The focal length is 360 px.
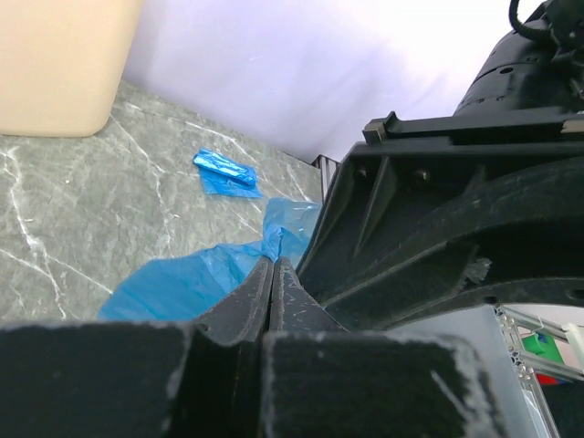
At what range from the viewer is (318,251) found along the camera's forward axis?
6.43 inches

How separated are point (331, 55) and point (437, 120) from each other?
0.57 m

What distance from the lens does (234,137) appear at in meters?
0.73

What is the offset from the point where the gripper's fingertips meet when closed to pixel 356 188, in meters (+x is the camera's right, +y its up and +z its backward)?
(0.038, 0.034, -0.024)

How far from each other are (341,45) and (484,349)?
2.280 ft

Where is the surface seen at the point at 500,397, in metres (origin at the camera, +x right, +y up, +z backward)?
(0.421, -0.354, -0.709)

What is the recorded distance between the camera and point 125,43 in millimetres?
447

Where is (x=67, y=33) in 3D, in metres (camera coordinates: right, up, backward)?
(-0.248, 0.208, -0.391)

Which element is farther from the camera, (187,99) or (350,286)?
(187,99)

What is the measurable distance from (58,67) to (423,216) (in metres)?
0.47

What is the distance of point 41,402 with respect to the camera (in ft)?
0.10

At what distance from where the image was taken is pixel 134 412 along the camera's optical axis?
0.097ft

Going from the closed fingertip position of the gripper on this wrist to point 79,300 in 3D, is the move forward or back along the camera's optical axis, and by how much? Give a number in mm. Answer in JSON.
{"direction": "forward", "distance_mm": 269}

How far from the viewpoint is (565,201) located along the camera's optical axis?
0.366 ft

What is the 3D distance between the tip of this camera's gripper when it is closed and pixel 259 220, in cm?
49.2

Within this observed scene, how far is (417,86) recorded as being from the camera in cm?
71.3

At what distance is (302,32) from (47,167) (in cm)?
46.5

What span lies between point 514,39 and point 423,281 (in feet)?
0.50

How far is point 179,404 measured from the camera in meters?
0.04

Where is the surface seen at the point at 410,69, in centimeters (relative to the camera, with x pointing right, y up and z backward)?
(23.0, 29.3, -68.5)

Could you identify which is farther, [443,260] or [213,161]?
[213,161]

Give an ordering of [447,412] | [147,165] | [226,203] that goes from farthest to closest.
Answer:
[226,203] > [147,165] > [447,412]

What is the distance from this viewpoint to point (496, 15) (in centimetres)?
61.0

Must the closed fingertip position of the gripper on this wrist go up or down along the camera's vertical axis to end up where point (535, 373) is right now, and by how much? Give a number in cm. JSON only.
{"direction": "down", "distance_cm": 33.4}

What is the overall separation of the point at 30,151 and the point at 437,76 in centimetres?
70.5

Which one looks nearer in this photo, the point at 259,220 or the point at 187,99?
the point at 259,220

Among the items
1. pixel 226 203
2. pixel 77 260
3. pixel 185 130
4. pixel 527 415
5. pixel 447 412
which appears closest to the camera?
pixel 447 412
